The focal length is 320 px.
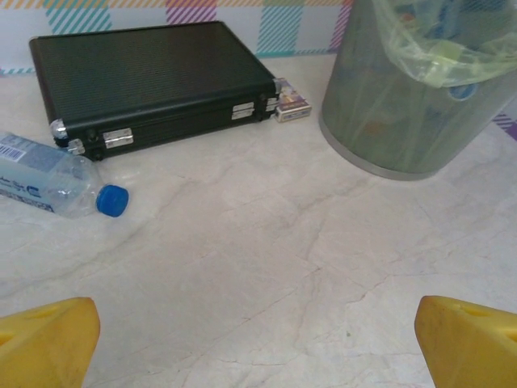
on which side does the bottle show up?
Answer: left
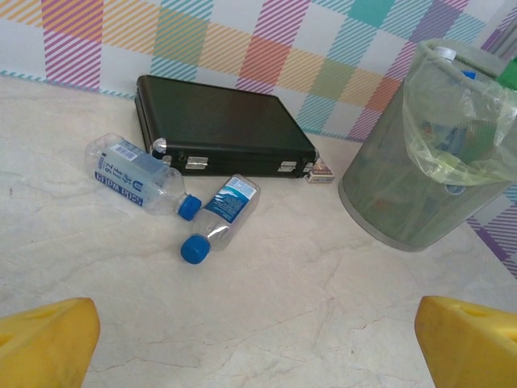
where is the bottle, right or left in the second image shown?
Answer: left
